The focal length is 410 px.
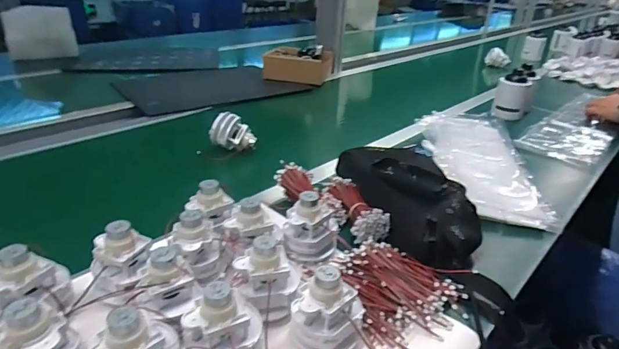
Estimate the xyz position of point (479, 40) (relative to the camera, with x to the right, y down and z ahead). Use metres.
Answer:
(1.017, -0.801, 2.442)

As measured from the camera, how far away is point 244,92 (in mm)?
1263

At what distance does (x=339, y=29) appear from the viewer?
1416mm

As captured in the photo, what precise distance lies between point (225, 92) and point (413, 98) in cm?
167.9

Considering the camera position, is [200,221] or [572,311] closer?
[200,221]

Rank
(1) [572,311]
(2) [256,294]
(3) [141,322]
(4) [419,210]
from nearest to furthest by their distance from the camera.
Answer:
(3) [141,322], (2) [256,294], (4) [419,210], (1) [572,311]

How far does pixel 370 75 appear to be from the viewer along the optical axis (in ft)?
8.795

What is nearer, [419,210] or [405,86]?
[419,210]

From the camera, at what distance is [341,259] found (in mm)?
530

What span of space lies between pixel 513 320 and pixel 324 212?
0.612 metres

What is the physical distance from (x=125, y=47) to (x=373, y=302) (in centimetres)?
165.0

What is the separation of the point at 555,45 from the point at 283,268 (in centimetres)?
221.4

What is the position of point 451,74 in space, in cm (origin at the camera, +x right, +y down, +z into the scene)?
(89.3, -62.7, 256.7)

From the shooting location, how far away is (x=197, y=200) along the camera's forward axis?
0.537 m

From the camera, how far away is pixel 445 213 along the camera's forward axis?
0.561 m

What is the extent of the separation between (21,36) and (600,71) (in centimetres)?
211.7

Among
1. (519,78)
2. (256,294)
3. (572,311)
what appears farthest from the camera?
(519,78)

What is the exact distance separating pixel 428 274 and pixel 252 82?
99.6cm

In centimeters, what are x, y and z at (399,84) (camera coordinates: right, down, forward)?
(57.9, -57.6, 261.8)

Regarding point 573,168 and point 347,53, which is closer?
point 573,168

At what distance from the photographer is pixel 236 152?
83.4 cm

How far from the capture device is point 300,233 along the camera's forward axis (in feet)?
1.694

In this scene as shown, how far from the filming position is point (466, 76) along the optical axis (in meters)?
2.521
